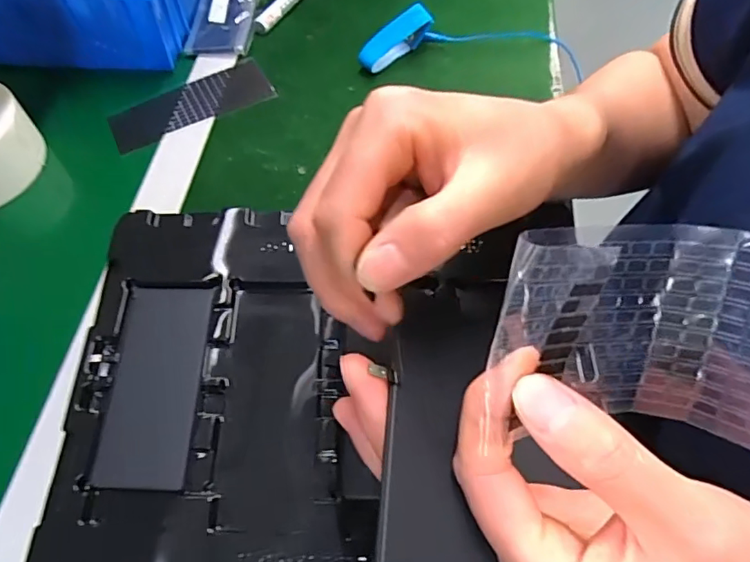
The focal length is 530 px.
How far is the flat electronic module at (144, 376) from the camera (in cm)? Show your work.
Opposite edges: (168, 289), (135, 490)
True size ≈ 11.0 cm
Size in the image = √((168 - 135)² + (490 - 289)²) = 204 px
Depth = focal length × true size / size in the image = 530 × 11.0 / 204 = 28.6 cm
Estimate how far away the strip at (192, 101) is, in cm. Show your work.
Opposite edges: (112, 134), (266, 76)
True size ≈ 15.2 cm
Size in the image = √((266 - 112)² + (134 - 76)²) = 165 px
Depth = focal length × true size / size in the image = 530 × 15.2 / 165 = 48.8 cm
